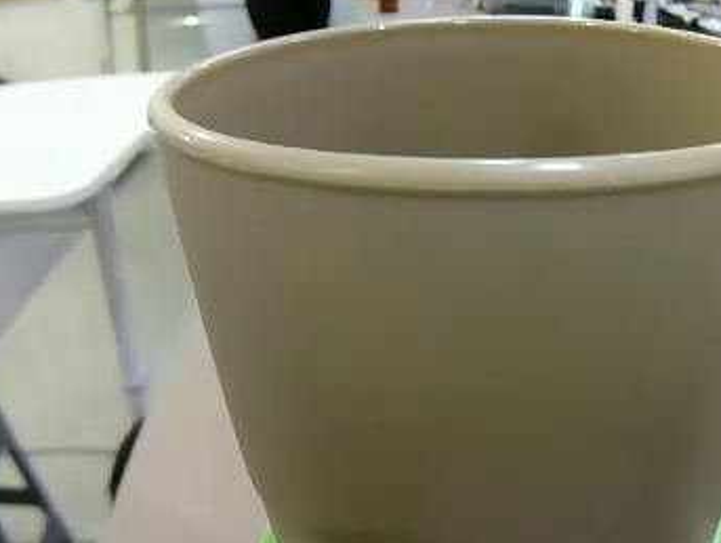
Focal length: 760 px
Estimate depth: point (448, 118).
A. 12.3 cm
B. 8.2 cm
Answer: A
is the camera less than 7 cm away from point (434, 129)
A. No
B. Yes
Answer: A
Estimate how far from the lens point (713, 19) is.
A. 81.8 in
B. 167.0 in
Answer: A
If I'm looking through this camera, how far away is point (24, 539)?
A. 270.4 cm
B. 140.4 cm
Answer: B
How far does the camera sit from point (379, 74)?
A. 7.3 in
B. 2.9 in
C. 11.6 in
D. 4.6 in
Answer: D
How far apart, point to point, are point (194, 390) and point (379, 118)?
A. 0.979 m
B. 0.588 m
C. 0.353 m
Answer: C
